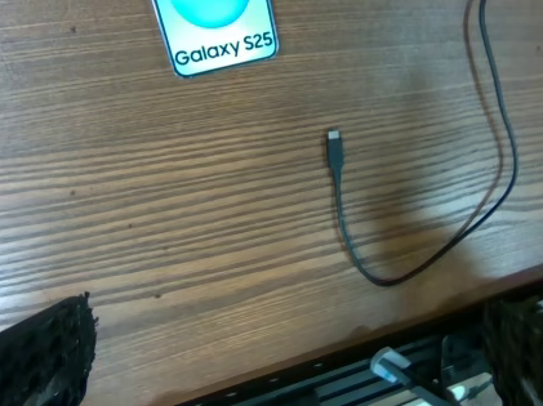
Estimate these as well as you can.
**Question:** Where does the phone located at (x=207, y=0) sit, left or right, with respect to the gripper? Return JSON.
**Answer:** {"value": "left"}

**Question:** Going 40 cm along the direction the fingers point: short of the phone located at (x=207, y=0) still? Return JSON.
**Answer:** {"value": false}

